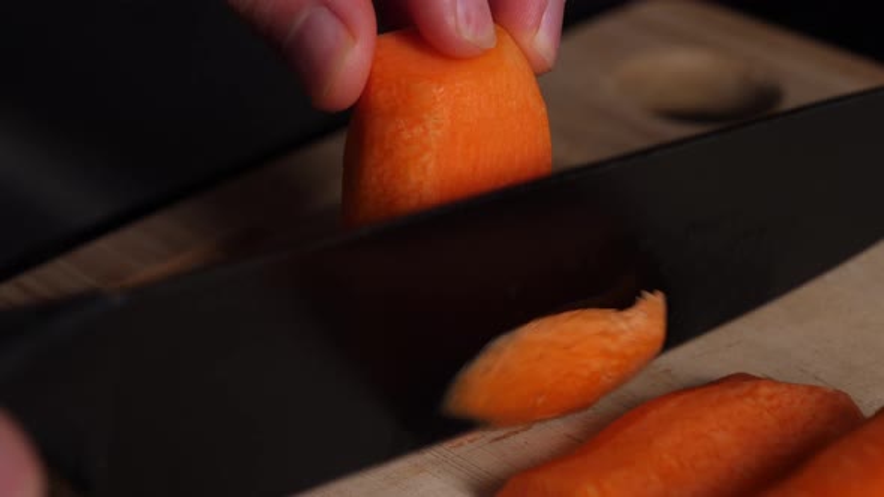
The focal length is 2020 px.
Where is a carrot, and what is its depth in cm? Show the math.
Location: (558, 364)
Endpoints: (444, 409), (664, 321)
Apparent span = √((664 - 444)² + (409 - 321)²) = 237 px
Physical span ≈ 4.3 cm
Depth = focal length × physical span / apparent span = 2020 × 4.3 / 237 = 36.6 cm
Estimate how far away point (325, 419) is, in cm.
35.3
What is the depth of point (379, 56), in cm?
36.8
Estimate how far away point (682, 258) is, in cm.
38.4
